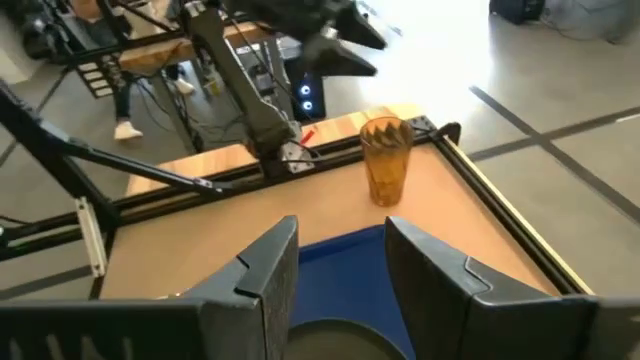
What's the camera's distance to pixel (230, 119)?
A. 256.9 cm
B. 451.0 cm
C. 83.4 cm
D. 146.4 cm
A. 256.9 cm
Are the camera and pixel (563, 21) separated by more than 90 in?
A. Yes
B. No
A. Yes
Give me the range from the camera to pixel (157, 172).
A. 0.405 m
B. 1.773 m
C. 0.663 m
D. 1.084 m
C. 0.663 m
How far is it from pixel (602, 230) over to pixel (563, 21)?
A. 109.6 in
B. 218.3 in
A. 109.6 in
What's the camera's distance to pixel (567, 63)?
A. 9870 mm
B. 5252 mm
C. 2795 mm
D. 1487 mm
C. 2795 mm
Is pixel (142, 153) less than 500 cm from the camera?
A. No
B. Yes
B. Yes
